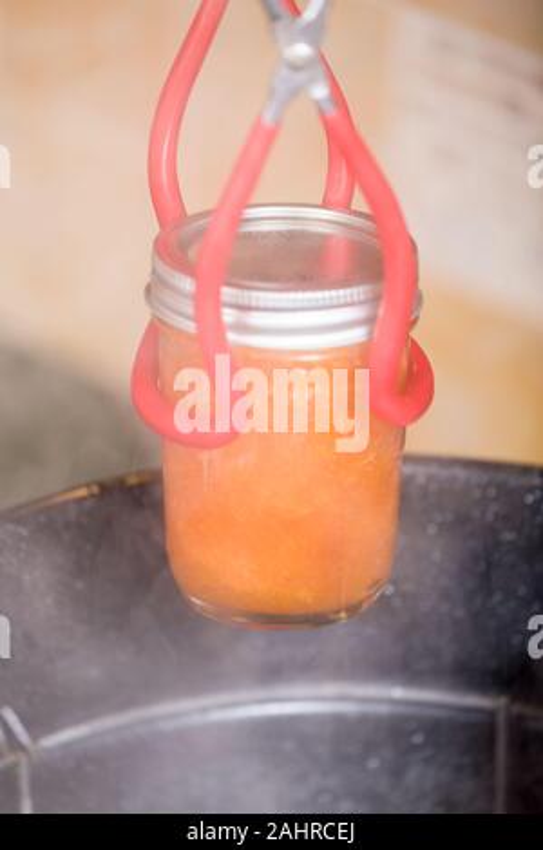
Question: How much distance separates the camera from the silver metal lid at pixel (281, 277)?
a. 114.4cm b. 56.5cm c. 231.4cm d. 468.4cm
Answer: b

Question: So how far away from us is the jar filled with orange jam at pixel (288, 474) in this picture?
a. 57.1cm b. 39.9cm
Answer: a

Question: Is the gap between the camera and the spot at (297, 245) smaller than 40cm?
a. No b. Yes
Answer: a

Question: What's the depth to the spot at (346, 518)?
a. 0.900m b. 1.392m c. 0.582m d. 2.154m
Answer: c

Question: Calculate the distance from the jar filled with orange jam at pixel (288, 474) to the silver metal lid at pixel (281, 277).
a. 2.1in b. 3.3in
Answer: a

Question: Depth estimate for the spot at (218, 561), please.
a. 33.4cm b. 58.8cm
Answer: b

